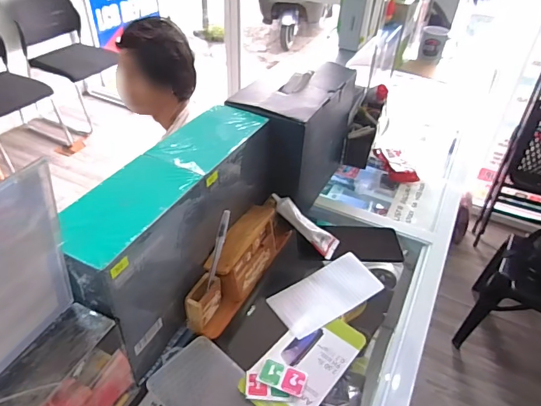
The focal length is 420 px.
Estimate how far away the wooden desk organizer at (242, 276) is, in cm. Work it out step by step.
Edges: (275, 201), (188, 326)
Real size ~ 21.6 cm
Size in the image = sqrt((275 - 188)**2 + (326 - 201)**2) = 152 px
Distance = focal length * real size / size in the image = 420 * 21.6 / 152 = 59.7 cm
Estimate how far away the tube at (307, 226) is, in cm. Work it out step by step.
Edges: (272, 193), (334, 252)
Real size ~ 13.5 cm
Size in the image = sqrt((334 - 272)**2 + (252 - 193)**2) = 86 px
Distance = focal length * real size / size in the image = 420 * 13.5 / 86 = 65.9 cm
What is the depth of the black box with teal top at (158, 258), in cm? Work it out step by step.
Edges: (266, 119), (133, 372)
Real size ~ 37.3 cm
Size in the image = sqrt((266 - 133)**2 + (372 - 119)**2) = 286 px
Distance = focal length * real size / size in the image = 420 * 37.3 / 286 = 54.8 cm
